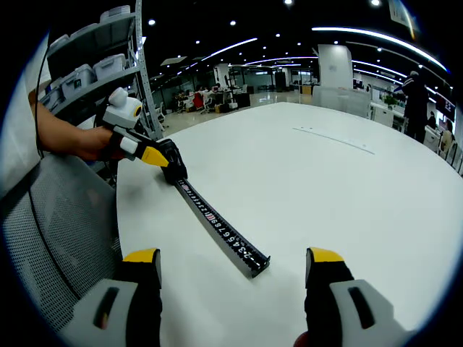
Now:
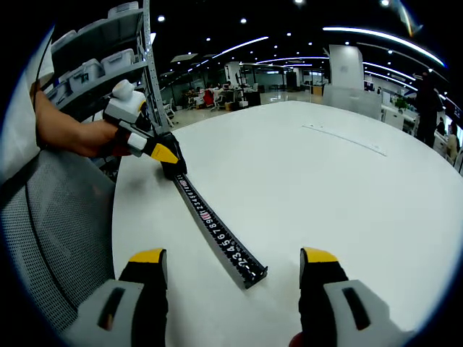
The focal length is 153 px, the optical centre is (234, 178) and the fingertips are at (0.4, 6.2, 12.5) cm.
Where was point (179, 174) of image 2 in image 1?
[180, 179]
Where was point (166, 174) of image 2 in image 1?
[167, 179]
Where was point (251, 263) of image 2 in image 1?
[255, 255]
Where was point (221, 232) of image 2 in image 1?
[226, 230]
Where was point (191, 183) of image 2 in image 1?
[193, 188]
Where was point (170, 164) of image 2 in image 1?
[166, 168]
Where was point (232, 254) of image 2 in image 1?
[238, 248]
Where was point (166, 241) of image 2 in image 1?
[171, 242]
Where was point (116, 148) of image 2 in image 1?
[115, 153]
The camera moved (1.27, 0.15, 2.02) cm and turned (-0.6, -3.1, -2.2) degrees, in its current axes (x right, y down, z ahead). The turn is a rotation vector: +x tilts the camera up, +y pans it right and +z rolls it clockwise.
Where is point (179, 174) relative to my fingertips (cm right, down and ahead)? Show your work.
Same point in image 1: (180, 179)
Lens distortion: small
Without the rotation = (180, 179) rotated by (0.6, 3.1, 2.2) degrees = (189, 176)
Shift in x = 189 − 179 = 10 px
Pixels from centre = 189 − 234 = -45 px
Depth = (focal length × move right − pixels from centre × move ahead) ÷ shift = (153 × 1.27 − (-45) × 2.02) ÷ 10 = (194.31 − (-90.9)) ÷ 10 = 285.21 ÷ 10 = 28.5 cm
Right of the camera ≈ -10.7 cm
Down from the camera ≈ -0.8 cm
From the fingertips = (right, down, depth) − fingertips = (-10.7, -0.8, 28.5) − (0.4, 6.2, 12.5) = (-11.1, -7.0, 16.0) cm
Between the fingers? no
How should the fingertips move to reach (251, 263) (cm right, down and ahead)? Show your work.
Same point in image 1: (255, 255)
Lens distortion: too large to triangulate
Depth ≈ 12.8 cm
Right of the camera ≈ 1.6 cm
Down from the camera ≈ 8.0 cm
From the fingertips = (right, down, depth) − fingertips = (1.6, 8.0, 12.8) − (0.4, 6.2, 12.5) = (1.2, 1.8, 0.3) cm
Between the fingers? no
